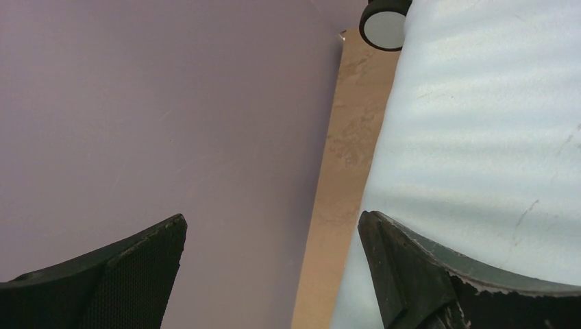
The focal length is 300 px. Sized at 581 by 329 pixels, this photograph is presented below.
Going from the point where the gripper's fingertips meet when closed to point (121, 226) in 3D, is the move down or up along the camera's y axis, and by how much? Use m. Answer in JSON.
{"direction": "down", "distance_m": 0.038}

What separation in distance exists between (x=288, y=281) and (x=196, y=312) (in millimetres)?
154

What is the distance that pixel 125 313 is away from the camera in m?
0.088

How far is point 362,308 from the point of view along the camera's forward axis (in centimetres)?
14.0

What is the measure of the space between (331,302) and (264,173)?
0.686 ft

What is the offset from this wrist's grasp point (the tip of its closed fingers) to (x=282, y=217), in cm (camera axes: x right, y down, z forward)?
(-1.2, 5.6, 32.3)

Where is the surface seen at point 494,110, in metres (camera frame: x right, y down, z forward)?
(0.097, -0.027, 0.141)

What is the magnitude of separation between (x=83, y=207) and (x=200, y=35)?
255 mm

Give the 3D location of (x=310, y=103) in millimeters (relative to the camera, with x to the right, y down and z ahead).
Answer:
(29, -118, 550)

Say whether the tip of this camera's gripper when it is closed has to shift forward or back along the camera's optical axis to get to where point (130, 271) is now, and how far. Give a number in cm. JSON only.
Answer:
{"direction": "back", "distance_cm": 5.7}

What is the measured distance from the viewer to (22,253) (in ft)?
0.808

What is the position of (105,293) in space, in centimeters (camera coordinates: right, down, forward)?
(-5.1, 3.4, 7.9)

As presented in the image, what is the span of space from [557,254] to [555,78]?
79 millimetres

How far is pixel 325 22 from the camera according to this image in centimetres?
61.7

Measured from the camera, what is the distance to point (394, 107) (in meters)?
0.171

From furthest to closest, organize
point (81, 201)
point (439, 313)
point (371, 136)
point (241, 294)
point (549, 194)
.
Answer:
point (371, 136) → point (241, 294) → point (81, 201) → point (549, 194) → point (439, 313)

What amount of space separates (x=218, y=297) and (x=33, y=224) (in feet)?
0.705

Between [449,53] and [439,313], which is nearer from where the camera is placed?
[439,313]

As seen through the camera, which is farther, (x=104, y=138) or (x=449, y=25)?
(x=104, y=138)

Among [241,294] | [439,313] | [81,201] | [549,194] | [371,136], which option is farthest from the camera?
[371,136]

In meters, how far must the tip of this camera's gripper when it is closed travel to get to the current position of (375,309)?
0.062

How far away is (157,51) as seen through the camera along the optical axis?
34.8 cm

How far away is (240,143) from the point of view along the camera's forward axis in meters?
0.427

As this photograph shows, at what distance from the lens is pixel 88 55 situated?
29.4 cm

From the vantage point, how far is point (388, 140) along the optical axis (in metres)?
0.166

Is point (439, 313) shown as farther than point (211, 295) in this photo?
No

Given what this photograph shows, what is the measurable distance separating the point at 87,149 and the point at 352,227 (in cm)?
34.0
